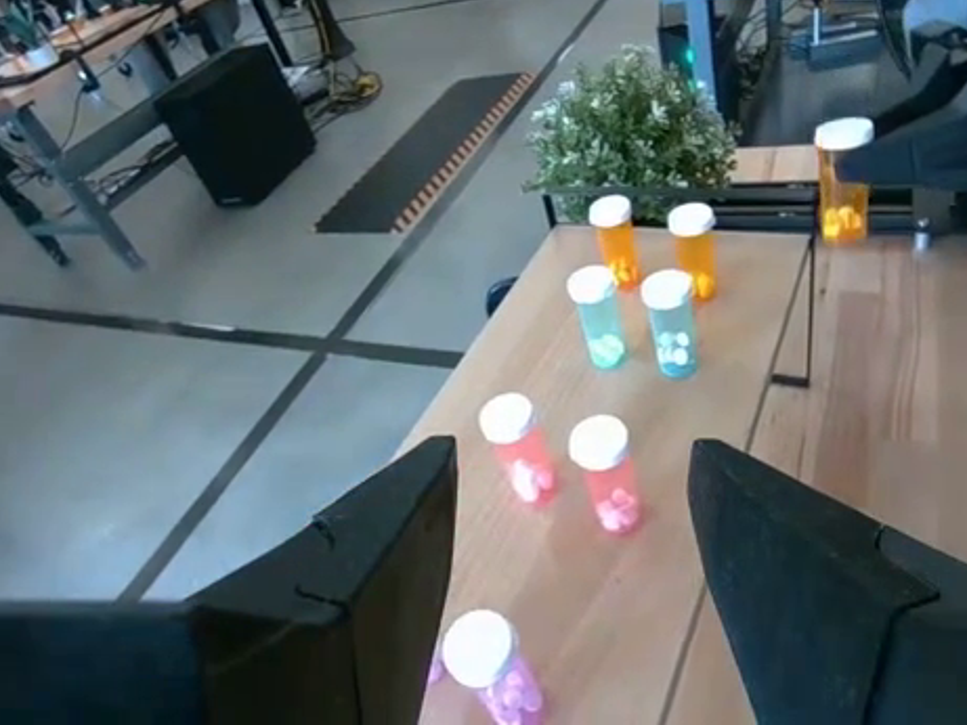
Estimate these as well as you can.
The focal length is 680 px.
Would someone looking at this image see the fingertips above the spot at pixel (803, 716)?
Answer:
yes
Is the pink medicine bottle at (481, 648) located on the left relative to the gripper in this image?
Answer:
yes
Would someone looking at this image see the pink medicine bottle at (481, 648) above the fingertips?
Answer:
no
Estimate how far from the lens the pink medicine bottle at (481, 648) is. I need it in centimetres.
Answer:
about 24.6 cm
